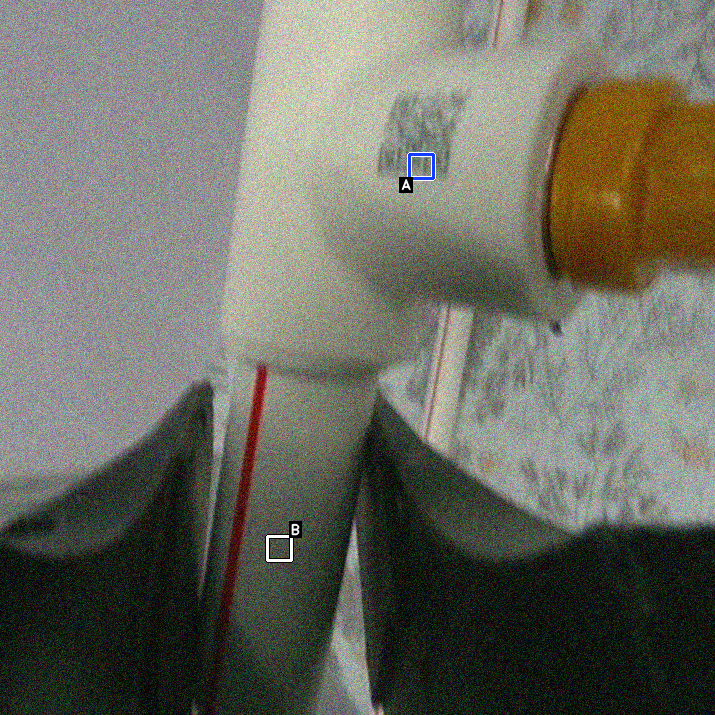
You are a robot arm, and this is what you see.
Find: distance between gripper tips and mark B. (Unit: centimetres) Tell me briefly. Close to 4.2 cm.
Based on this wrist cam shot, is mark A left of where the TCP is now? no
